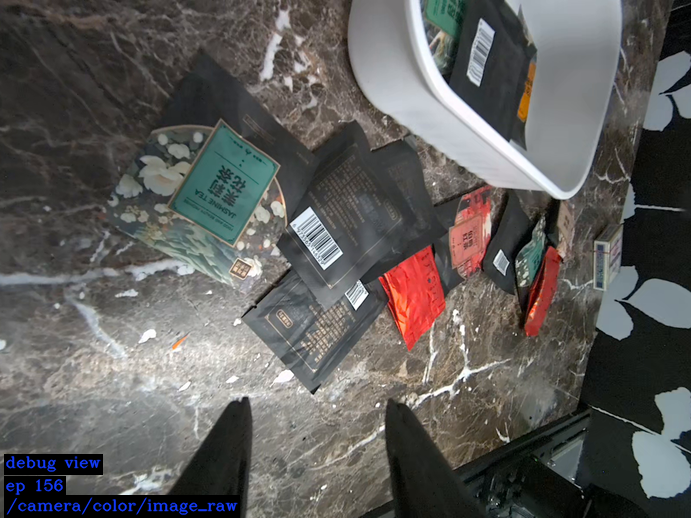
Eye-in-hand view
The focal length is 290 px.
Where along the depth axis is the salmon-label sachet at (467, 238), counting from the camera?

281 millimeters

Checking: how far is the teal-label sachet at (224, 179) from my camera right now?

144 millimeters

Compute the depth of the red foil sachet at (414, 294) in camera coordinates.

236 millimeters

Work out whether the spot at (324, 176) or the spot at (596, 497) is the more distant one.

The spot at (596, 497)

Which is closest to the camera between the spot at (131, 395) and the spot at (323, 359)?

The spot at (131, 395)

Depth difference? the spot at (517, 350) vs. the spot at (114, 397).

260 millimeters

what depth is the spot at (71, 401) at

126 millimeters

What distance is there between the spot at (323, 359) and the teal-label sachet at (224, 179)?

126 millimeters

